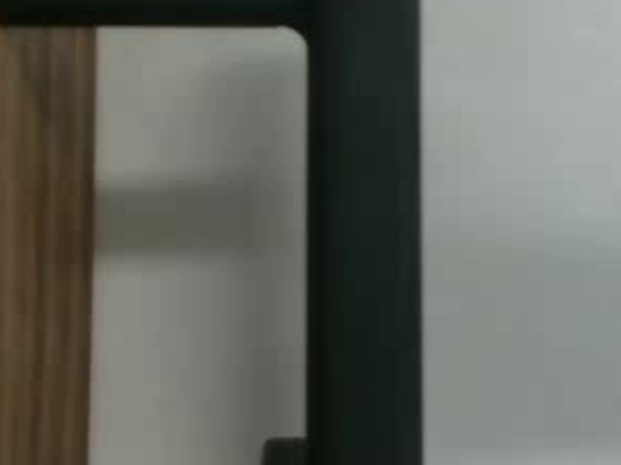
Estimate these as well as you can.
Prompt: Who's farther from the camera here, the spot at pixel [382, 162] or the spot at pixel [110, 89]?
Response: The spot at pixel [110, 89].

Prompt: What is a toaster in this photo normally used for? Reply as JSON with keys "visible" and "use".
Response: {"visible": false, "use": null}

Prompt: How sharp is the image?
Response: Blurry and low-detail.

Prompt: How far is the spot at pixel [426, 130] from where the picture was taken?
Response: 23.8 cm.

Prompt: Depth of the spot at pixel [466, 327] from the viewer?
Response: 23.3 cm.

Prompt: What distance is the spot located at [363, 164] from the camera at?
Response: 13.5 cm.

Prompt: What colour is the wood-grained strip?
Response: The wood-grained strip is brown.

